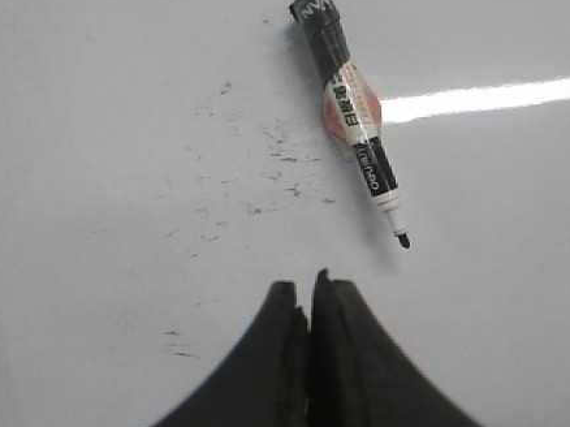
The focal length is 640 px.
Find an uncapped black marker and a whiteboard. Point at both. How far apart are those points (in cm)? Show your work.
Uncapped black marker: at (354, 120), depth ≈ 31.2 cm
Whiteboard: at (56, 94), depth ≈ 34.1 cm
Offset in the image plane ≈ 15.8 cm
Depth offset = 34.1 - 31.2 = 2.9 cm
Distance = sqrt(offset in the image plane^2 + depth offset^2) = sqrt(15.8^2 + 2.9^2) = 16.1 cm
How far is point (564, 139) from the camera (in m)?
0.34
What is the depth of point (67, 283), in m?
0.35
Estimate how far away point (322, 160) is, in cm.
34.0
